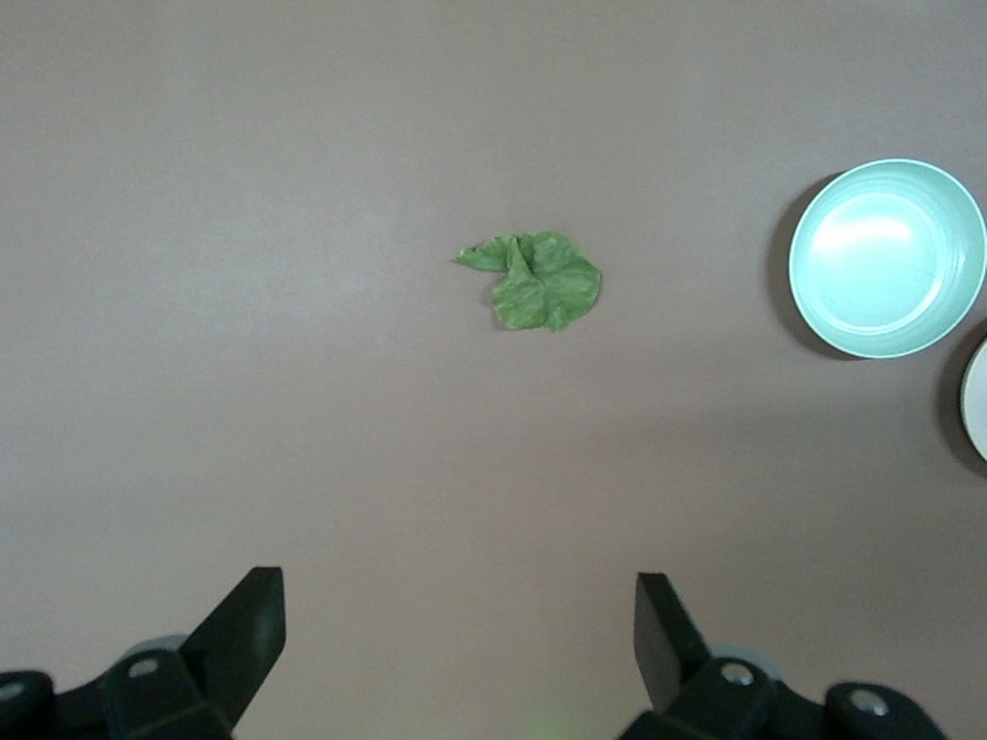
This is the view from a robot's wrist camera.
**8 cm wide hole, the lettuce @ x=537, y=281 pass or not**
No

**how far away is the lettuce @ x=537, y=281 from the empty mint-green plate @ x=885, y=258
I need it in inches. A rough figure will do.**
Roughly 14 in in a straight line.

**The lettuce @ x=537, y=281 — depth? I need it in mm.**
Roughly 613 mm from the viewpoint.

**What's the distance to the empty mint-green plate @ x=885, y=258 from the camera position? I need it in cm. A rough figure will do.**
About 62 cm from the camera.

